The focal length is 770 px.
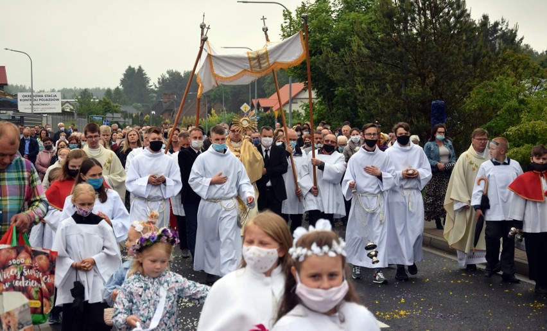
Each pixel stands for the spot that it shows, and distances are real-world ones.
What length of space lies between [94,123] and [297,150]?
11.8ft

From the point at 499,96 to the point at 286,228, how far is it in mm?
11075

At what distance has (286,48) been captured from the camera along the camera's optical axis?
13.2 meters

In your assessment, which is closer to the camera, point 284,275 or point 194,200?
point 284,275

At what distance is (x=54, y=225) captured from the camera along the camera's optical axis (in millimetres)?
7840

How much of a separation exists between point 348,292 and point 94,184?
459cm

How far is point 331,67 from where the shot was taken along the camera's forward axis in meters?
27.0

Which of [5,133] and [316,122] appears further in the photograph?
[316,122]

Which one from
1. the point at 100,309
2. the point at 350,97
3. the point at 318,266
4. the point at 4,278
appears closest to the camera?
the point at 318,266

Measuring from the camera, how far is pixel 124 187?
41.1ft

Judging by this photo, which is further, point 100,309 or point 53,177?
point 53,177

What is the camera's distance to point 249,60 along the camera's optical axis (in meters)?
13.1

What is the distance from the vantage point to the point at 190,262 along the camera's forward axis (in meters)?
11.8

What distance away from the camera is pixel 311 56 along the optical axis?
121ft

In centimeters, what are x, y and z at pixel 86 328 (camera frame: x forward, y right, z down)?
(658, -160, 139)

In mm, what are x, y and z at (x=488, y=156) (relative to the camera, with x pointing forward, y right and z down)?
(10930, 3053, -128)

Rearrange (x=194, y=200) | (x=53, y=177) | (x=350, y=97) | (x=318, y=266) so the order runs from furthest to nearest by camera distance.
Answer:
(x=350, y=97), (x=194, y=200), (x=53, y=177), (x=318, y=266)

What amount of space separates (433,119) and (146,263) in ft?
41.4

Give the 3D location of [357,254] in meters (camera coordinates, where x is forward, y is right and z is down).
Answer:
(10.48, 1.15, 1.21)

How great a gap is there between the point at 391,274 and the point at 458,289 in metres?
1.46

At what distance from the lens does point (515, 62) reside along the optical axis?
67.2 ft

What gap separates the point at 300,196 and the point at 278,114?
38.9 metres

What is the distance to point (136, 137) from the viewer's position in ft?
47.2
